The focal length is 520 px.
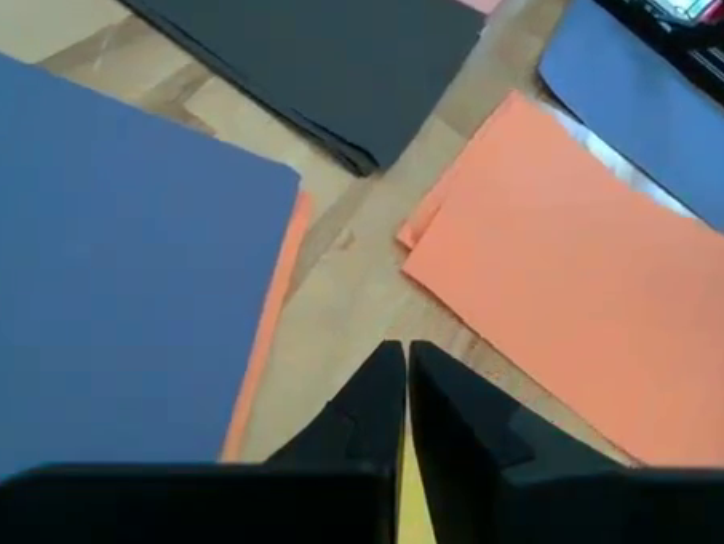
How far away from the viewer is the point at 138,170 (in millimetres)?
254

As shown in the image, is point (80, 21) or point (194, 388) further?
point (80, 21)

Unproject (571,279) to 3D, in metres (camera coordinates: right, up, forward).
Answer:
(0.142, -0.005, 0.355)

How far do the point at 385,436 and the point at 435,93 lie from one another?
363 mm

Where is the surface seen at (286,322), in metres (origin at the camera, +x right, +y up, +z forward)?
(-0.037, -0.024, 0.250)

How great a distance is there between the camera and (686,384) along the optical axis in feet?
1.157

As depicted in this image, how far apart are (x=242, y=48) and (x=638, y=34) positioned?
0.542 meters

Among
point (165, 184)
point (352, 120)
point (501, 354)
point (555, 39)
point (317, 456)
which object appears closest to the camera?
point (317, 456)

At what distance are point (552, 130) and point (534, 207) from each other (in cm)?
10.0

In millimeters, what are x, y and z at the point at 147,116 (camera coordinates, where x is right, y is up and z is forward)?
(-113, 82, 271)

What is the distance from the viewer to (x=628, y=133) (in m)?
0.496

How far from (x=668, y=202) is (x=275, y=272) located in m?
0.383

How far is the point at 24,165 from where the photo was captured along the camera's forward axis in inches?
9.07

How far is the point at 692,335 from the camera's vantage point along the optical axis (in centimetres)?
38.3

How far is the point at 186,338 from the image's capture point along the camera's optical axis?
0.737 feet

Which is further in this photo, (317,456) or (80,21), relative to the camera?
(80,21)

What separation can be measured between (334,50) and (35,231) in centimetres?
23.6

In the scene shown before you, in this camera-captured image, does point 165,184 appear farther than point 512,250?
No

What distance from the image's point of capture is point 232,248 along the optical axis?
256 mm

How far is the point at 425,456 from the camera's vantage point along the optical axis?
9.2 centimetres

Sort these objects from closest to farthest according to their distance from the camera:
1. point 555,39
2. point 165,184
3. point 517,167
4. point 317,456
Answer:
point 317,456
point 165,184
point 517,167
point 555,39

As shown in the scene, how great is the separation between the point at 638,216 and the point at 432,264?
0.225m

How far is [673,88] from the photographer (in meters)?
0.602
